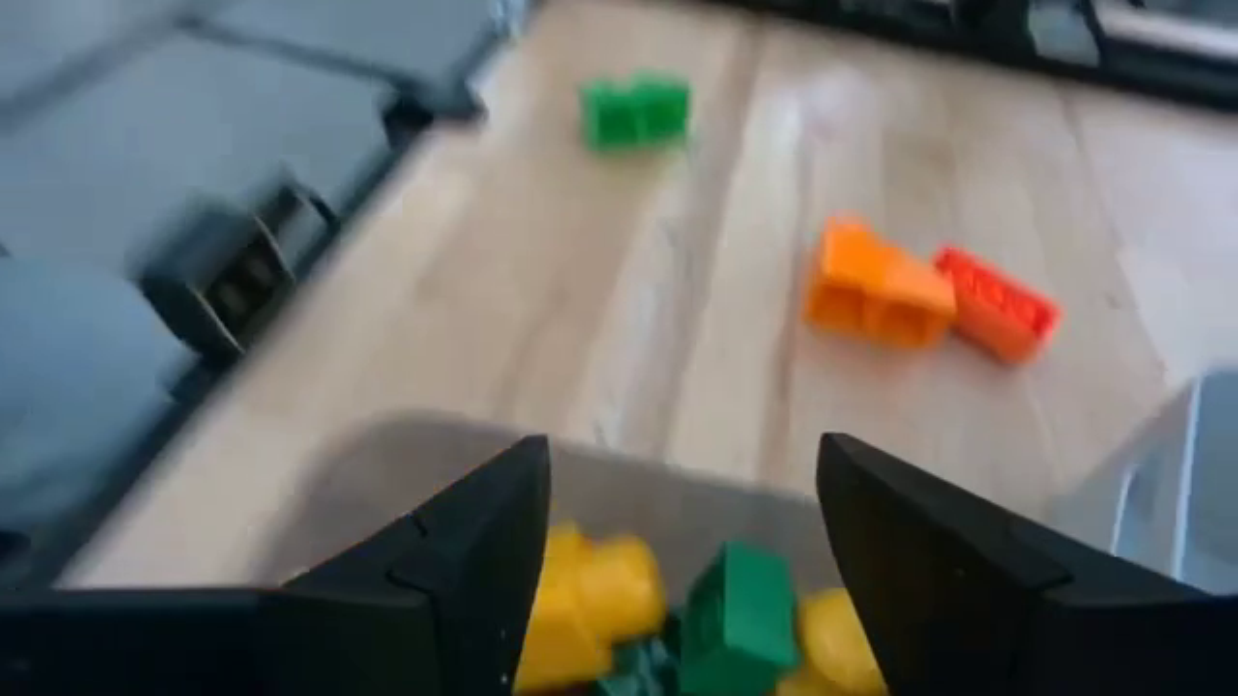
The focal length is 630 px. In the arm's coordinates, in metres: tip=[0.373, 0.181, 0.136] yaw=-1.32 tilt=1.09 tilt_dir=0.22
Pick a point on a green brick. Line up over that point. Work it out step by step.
Green brick: pixel (741, 654)
Going straight down, the gripper lands at: (644, 617)
Gap right in the picture ≈ 0.023 m
Gap up in the picture ≈ -0.011 m
Picture right, in the arm's axes = (cos(yaw), sin(yaw)) = (cos(-1.32), sin(-1.32)) = (0.248, -0.969)
Picture up, in the arm's axes = (-sin(yaw), cos(yaw)) = (0.969, 0.248)
Move = gap right × picture right + gap up × picture up = 0.023 × (0.248, -0.969) + (-0.011) × (0.969, 0.248) = (-0.005, -0.025) m
Target = tip + move = (0.373, 0.181) + (-0.005, -0.025) = (0.368, 0.156) m
Length of the move = √((-0.005)² + (-0.025)²) = 0.025 m
Lined up before moving (within 0.02 m)? 0.025 ≥ 0.02, so no
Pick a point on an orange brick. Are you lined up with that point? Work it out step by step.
Orange brick: pixel (1008, 316)
Going straight down, the gripper lands at: (644, 617)
Gap right in the picture ≈ 0.180 m
Gap up in the picture ≈ 0.154 m
Picture right, in the arm's axes = (cos(yaw), sin(yaw)) = (cos(-1.32), sin(-1.32)) = (0.248, -0.969)
Picture up, in the arm's axes = (-sin(yaw), cos(yaw)) = (0.969, 0.248)
Move = gap right × picture right + gap up × picture up = 0.180 × (0.248, -0.969) + 0.154 × (0.969, 0.248) = (0.194, -0.136) m
Target = tip + move = (0.373, 0.181) + (0.194, -0.136) = (0.567, 0.045) m
Length of the move = √(0.194² + (-0.136)²) = 0.237 m
Lined up (within 0.02 m)? 0.237 ≥ 0.02, so no
